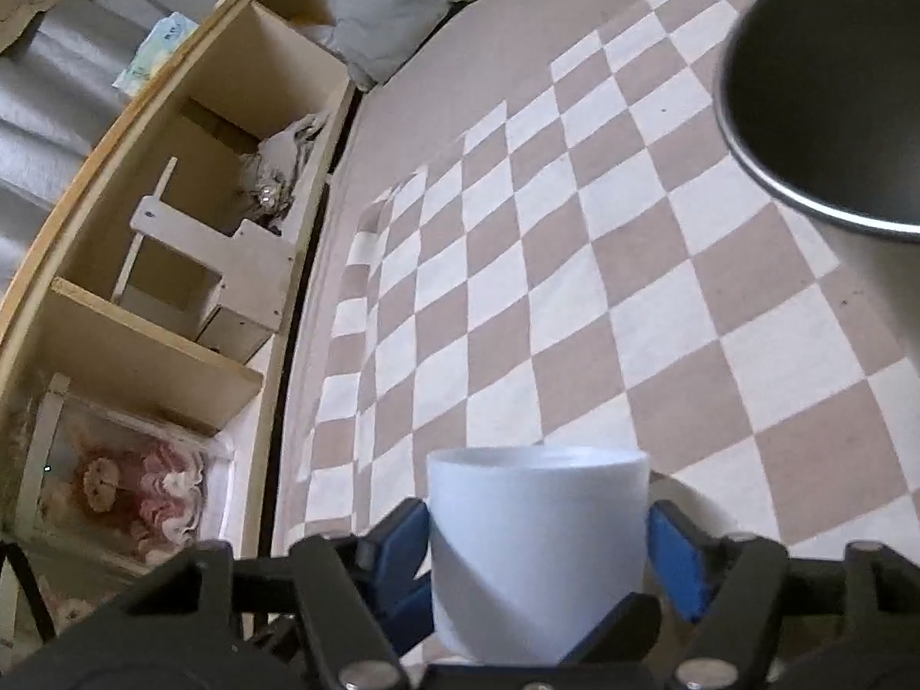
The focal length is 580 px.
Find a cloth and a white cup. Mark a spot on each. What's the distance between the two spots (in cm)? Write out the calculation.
Cloth: pixel (579, 272), depth ≈ 25.6 cm
White cup: pixel (537, 531), depth ≈ 11.8 cm
Difference across the image ≈ 7.9 cm
Depth difference = 25.6 − 11.8 = 13.8 cm
Distance = √(difference across the image² + depth difference²) = √(7.9² + 13.8²) = 15.9 cm
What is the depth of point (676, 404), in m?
0.197
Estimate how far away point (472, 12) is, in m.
0.763
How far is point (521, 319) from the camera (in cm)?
27.1
